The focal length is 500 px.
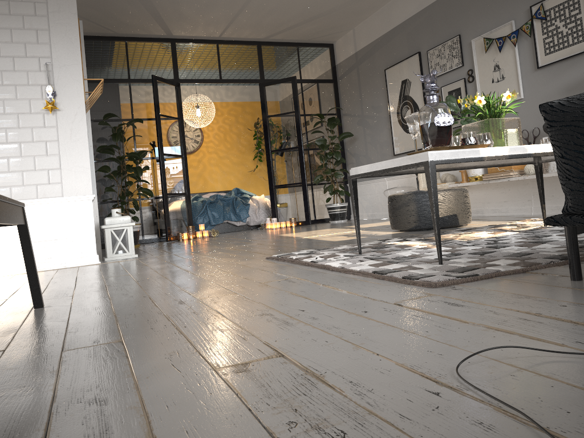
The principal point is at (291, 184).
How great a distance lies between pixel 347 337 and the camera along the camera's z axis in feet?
4.01

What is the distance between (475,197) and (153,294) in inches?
174

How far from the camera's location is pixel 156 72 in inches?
293

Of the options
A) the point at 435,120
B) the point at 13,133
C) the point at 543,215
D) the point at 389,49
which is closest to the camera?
the point at 435,120

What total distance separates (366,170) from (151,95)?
544cm

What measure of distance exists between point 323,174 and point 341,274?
20.0ft

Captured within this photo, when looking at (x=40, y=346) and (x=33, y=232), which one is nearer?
(x=40, y=346)

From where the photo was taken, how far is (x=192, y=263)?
350 cm

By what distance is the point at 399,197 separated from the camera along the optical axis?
4468 millimetres

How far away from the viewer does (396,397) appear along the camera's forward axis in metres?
0.83

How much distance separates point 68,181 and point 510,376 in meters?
4.12

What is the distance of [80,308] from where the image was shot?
206cm

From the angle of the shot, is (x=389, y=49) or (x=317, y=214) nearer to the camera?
(x=389, y=49)

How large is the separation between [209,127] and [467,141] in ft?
27.8

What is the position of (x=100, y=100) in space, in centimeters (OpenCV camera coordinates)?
(-270, -119, 711)

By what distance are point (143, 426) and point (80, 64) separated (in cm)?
418

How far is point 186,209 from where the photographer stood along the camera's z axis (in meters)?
7.35

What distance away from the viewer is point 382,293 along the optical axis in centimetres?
173

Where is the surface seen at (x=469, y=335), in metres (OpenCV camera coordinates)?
(0.41, 0.35, 1.15)

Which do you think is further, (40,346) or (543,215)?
(543,215)

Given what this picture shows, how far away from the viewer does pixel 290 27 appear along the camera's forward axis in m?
7.60

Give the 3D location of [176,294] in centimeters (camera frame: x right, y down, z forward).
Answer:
(-50, 48, 218)

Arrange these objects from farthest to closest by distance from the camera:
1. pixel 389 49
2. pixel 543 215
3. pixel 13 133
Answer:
pixel 389 49 → pixel 13 133 → pixel 543 215
